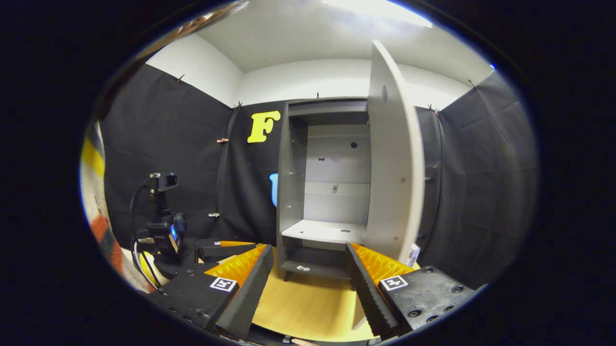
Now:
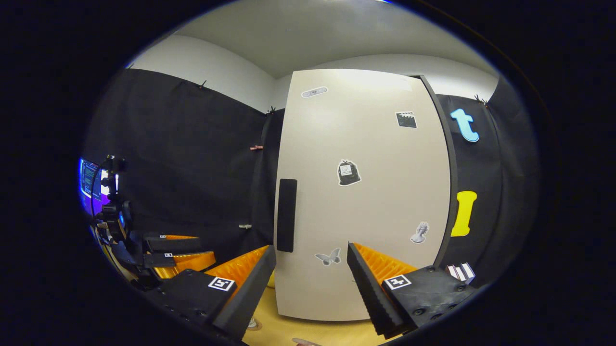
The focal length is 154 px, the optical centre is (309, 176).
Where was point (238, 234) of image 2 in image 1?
[208, 223]
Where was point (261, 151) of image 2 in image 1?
[226, 144]
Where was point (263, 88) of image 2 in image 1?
[230, 80]
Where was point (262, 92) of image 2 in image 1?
[229, 85]
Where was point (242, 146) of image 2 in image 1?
[210, 139]
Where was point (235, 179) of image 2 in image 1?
[204, 171]
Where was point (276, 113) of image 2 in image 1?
[243, 108]
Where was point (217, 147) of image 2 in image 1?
[188, 139]
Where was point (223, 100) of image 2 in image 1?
[196, 91]
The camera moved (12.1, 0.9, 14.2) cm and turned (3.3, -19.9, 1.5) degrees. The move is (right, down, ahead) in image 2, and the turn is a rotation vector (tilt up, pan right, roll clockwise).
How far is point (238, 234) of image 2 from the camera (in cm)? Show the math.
Match in image 1: (208, 223)
Lens distortion: too large to triangulate
Depth by eye ≈ 92.9 cm
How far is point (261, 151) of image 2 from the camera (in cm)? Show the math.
Match in image 1: (226, 144)
Lens distortion: too large to triangulate
Depth by eye ≈ 119.0 cm
